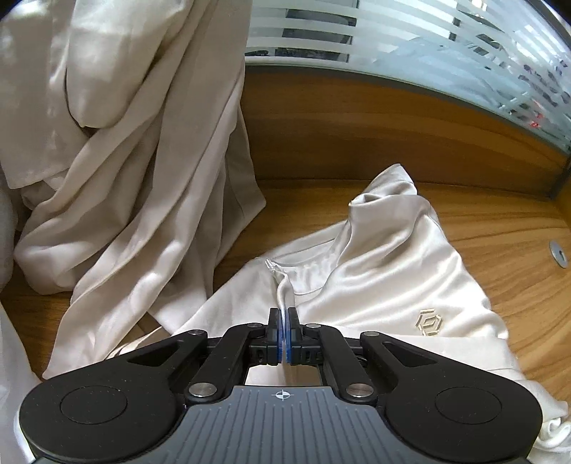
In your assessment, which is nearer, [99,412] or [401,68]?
[99,412]

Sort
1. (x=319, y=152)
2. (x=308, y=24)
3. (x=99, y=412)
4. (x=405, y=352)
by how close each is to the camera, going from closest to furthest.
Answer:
(x=99, y=412) → (x=405, y=352) → (x=308, y=24) → (x=319, y=152)

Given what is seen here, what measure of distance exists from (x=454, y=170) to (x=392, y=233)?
0.224 metres

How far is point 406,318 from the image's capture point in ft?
0.640

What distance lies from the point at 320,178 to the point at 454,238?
185 millimetres

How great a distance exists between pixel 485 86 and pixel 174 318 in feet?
1.419

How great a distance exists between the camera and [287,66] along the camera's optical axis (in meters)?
0.207

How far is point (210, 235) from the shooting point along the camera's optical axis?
0.229 metres

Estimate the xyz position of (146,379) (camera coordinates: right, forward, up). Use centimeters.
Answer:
(-3.7, 5.7, -3.6)

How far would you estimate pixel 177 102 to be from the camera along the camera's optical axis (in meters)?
0.153

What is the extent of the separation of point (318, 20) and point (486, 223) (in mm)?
342

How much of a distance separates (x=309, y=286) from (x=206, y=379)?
159 mm

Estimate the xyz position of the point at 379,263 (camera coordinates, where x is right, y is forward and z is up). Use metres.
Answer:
(0.078, 0.211, -0.016)

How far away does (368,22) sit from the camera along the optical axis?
181mm

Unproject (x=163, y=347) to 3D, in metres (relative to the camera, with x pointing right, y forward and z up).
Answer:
(-0.041, 0.078, -0.035)

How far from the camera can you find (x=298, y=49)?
0.200 meters

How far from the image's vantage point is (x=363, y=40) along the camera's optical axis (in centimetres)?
19.6

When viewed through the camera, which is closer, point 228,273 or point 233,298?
point 233,298

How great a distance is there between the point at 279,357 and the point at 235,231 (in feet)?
0.561

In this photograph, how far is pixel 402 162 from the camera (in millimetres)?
312

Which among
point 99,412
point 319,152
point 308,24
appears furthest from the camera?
point 319,152

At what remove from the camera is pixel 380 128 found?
27.1cm

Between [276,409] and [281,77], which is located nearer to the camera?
[276,409]
